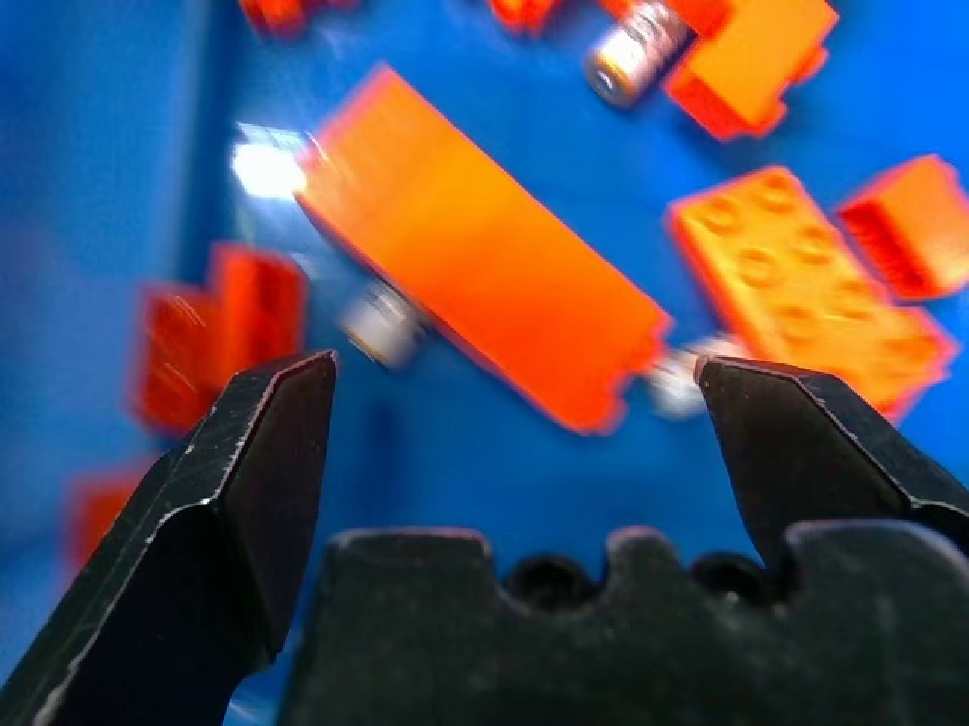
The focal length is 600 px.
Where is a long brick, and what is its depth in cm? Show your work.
Location: (485, 288)
Endpoints: (432, 318), (538, 200)
Apparent size = √((538 - 432)² + (318 - 200)²) = 159 px
Real size ≈ 3.2 cm
Distance = focal length × real size / apparent size = 600 × 3.2 / 159 = 12.1 cm
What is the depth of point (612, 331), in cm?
11.8
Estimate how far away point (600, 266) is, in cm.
11.8
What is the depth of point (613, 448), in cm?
13.0
